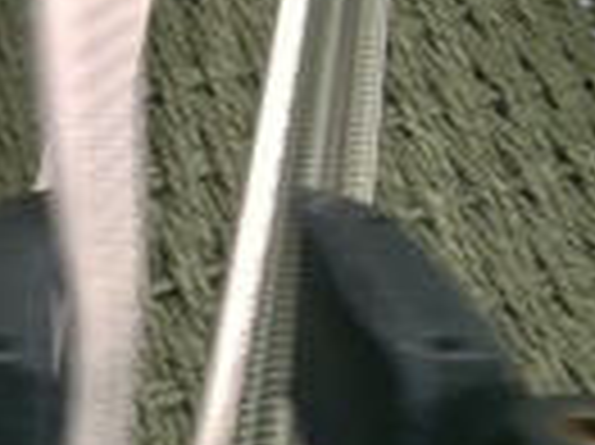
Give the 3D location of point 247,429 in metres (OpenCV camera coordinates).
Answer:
(-0.011, 0.041, 0.196)

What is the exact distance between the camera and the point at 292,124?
0.23m

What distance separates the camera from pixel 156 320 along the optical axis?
0.20 metres

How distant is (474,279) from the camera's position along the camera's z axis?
8.96 inches

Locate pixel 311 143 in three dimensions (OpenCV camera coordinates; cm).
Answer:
(0.2, -1.8, 23.1)

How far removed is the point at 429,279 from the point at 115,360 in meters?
0.03

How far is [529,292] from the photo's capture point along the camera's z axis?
0.23m

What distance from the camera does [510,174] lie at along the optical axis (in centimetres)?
24.4

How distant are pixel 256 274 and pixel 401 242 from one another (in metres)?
0.12

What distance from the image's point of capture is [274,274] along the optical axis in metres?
0.21

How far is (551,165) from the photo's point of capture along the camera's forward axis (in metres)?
0.25

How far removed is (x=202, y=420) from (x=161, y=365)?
0.01m

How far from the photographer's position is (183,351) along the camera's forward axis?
20.0 cm

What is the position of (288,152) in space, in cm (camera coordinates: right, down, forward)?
(-0.3, -1.6, 22.9)

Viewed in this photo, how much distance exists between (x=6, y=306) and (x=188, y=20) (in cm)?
16.6

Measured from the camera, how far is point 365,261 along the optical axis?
95 millimetres

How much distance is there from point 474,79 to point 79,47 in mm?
175
